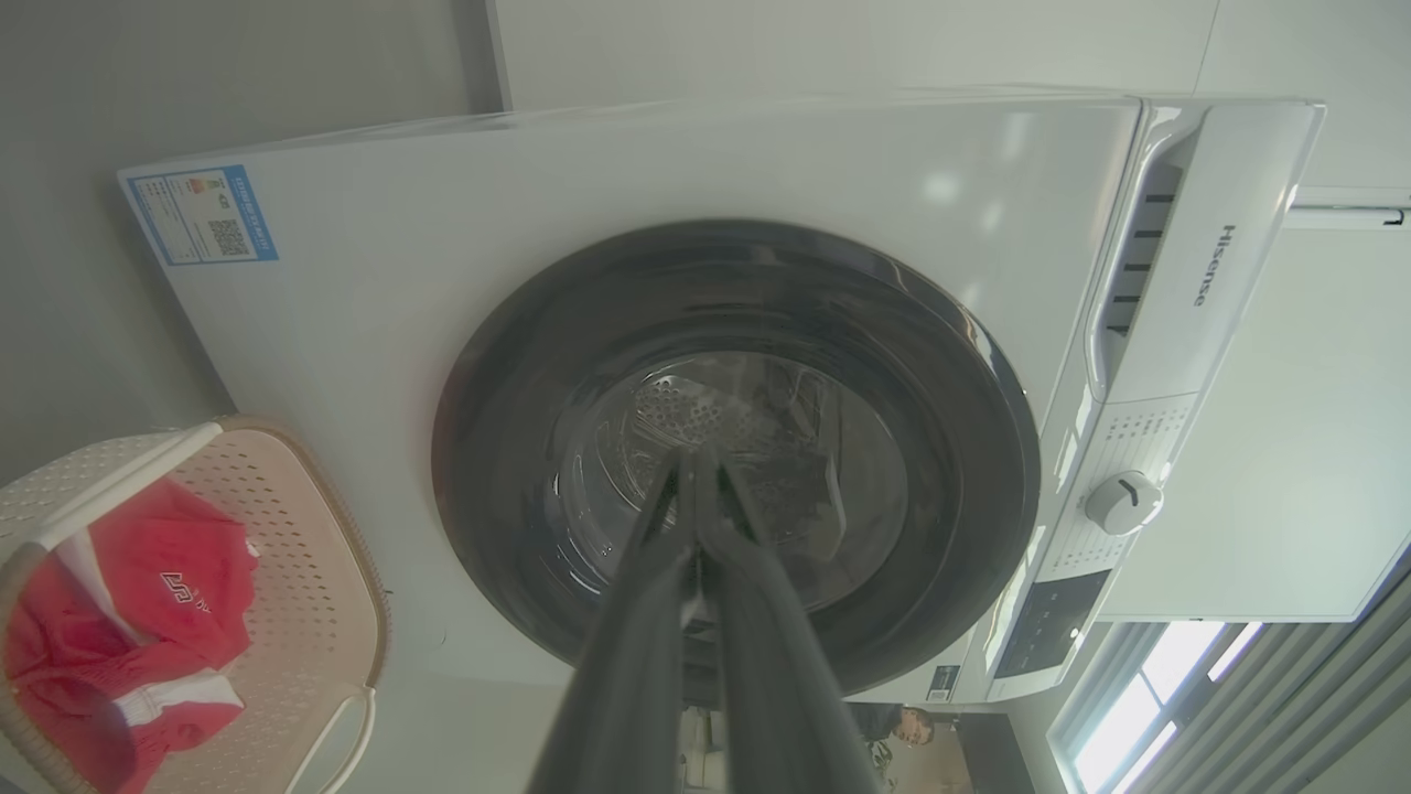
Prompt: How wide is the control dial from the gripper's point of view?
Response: 5.4 cm

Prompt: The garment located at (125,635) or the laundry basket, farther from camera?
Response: the laundry basket

